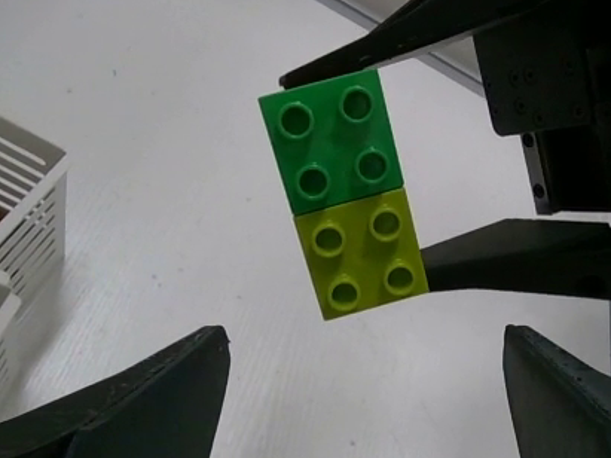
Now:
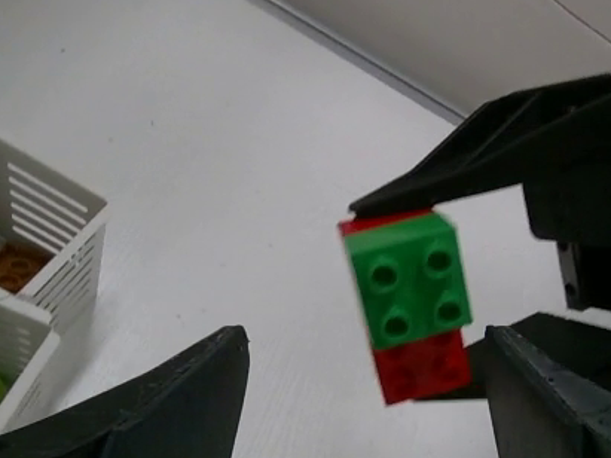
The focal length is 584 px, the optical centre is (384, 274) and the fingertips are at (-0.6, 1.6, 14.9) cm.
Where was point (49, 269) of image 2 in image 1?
[5, 227]
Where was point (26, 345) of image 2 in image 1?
out of view
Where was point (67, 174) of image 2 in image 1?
[18, 123]
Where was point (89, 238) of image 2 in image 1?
[48, 193]
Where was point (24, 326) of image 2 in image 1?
out of view
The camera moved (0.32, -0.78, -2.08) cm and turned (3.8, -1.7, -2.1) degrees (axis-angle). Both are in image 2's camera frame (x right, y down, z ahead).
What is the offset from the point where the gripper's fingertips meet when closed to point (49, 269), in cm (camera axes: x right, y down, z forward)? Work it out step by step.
Match in image 1: (5, 227)
Lens distortion: small, but the parallax is too slight for a reliable depth
Depth ≈ 29.0 cm
Right of the camera ≈ -16.8 cm
Down from the camera ≈ -0.2 cm
Offset = (right, down, depth) - fingertips = (-16.8, -0.2, 29.0) - (-0.6, 1.6, 14.9) = (-16.2, -1.8, 14.1) cm
Would closing now pinch that exact spot? no
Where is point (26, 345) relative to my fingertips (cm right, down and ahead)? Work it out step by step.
Match in image 1: out of view, so can't triangulate
Depth ≈ 30.3 cm
Right of the camera ≈ -18.9 cm
Down from the camera ≈ 3.7 cm
Offset = (right, down, depth) - fingertips = (-18.9, 3.7, 30.3) - (-0.6, 1.6, 14.9) = (-18.3, 2.1, 15.4) cm
Would closing now pinch that exact spot? no
